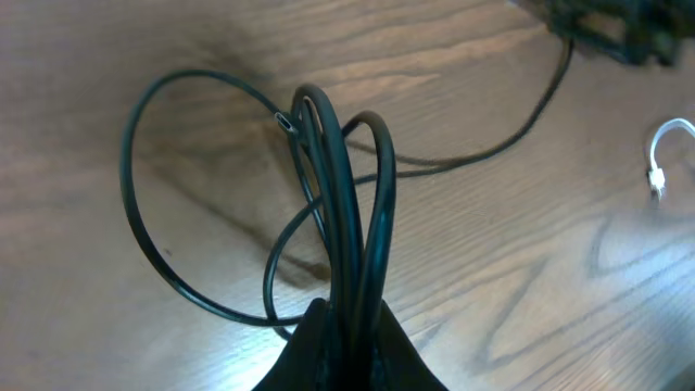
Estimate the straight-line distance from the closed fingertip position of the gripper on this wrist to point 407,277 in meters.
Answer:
0.181

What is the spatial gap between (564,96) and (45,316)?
435 mm

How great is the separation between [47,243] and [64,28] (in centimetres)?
13.5

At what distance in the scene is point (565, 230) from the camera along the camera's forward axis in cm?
31.6

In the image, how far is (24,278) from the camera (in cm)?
20.2

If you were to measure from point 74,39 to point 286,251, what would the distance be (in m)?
0.191

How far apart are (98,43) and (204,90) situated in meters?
0.070

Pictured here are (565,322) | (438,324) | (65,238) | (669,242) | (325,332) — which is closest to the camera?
(325,332)

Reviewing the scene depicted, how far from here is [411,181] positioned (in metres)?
0.277

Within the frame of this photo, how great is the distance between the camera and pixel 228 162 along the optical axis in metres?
0.240

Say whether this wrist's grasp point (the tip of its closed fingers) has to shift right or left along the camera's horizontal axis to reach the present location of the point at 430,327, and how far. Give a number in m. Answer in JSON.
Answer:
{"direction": "right", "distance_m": 0.062}

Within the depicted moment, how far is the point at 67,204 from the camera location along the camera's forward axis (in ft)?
0.695

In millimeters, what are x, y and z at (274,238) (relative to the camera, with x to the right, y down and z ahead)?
(-53, 29, 244)

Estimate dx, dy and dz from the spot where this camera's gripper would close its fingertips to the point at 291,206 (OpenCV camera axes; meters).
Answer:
(-0.041, -0.026, 0.154)

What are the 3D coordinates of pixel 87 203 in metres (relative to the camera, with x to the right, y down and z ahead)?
(-0.162, 0.004, 0.215)

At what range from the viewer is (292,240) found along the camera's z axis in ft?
0.810

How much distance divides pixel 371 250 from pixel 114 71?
0.769 feet

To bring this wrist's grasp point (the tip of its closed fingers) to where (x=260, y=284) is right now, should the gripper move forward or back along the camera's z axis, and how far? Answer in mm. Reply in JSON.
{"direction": "forward", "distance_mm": 143}

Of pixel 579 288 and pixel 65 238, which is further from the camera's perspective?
pixel 579 288

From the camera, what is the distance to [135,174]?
0.224m

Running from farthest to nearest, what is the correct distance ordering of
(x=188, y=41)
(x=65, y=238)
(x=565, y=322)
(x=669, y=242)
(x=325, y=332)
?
1. (x=669, y=242)
2. (x=565, y=322)
3. (x=188, y=41)
4. (x=65, y=238)
5. (x=325, y=332)

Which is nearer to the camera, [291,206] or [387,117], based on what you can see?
[291,206]

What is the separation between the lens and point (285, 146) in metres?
0.252

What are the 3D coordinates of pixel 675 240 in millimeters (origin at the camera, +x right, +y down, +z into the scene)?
(329, 45, 353)

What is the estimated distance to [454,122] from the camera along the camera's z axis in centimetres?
29.5

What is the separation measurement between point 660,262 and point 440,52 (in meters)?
0.301

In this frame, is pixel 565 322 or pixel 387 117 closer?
pixel 387 117
